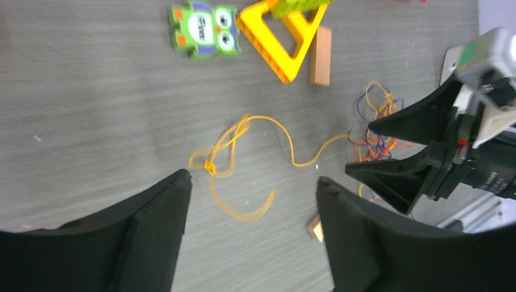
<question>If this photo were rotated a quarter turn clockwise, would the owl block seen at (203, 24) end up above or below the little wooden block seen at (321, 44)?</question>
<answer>Above</answer>
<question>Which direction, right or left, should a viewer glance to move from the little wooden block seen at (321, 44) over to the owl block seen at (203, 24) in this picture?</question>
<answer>Left</answer>
